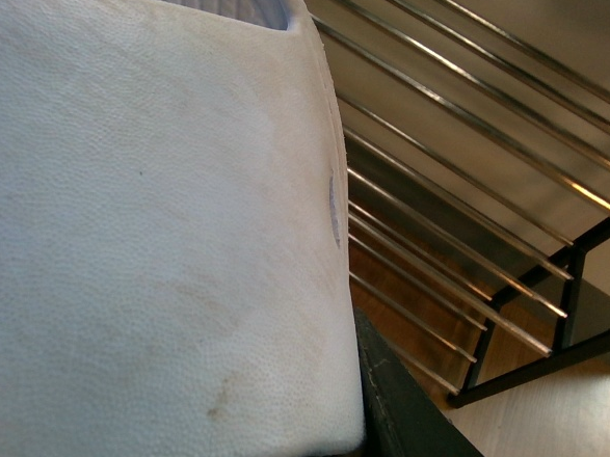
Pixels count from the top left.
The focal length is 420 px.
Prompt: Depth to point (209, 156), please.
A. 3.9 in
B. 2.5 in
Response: B

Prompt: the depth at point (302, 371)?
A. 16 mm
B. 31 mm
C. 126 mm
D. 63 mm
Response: D

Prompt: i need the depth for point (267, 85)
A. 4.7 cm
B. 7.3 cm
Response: B

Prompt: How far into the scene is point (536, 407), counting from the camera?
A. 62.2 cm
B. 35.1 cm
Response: A

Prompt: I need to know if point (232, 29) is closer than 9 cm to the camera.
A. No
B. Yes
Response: B

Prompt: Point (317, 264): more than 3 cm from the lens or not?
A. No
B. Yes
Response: B

